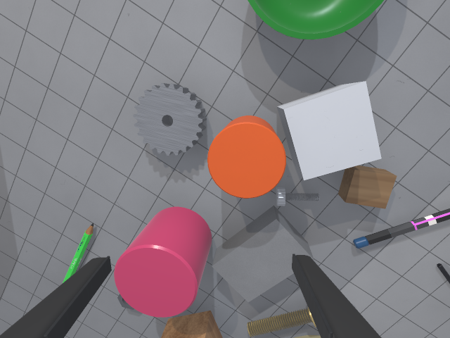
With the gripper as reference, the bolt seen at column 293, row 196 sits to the right.
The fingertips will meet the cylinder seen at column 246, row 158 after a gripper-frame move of two centimetres right, three centimetres up and five centimetres forward.
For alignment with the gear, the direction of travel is left.
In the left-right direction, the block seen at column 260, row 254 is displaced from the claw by four centimetres right.
